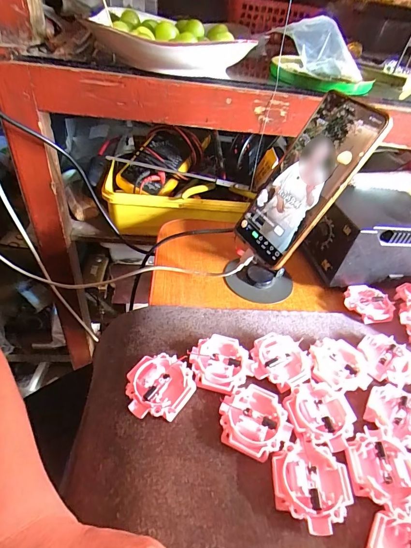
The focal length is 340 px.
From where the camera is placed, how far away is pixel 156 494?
0.225m

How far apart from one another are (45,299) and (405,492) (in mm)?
861

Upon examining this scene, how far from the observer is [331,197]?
0.305 meters

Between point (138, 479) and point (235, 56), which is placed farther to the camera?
point (235, 56)

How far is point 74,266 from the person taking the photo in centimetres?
55.4

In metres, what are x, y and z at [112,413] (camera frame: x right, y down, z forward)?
(-0.075, 0.112, 0.270)

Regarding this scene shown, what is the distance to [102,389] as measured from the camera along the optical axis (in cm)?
30.0

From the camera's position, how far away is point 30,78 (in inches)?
14.54

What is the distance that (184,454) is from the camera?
246mm

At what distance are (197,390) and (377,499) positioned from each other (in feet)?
0.480

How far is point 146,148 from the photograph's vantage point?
1.827ft

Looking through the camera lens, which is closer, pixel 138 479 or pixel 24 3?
pixel 138 479

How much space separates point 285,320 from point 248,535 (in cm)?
19.4

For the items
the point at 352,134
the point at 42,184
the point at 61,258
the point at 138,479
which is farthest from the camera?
the point at 61,258

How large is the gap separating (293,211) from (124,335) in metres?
0.205

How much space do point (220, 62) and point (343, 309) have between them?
31.3 centimetres

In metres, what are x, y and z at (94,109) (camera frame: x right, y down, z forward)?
(-0.130, -0.191, 0.391)

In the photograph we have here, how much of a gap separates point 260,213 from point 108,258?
1.646ft

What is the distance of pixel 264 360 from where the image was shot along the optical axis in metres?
0.302

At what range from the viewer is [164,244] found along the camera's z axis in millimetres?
428

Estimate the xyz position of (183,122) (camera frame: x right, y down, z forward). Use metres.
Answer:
(-0.027, -0.183, 0.408)

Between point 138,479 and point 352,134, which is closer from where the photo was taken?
point 138,479

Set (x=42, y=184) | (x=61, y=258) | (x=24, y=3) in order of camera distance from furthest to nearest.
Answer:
1. (x=61, y=258)
2. (x=42, y=184)
3. (x=24, y=3)
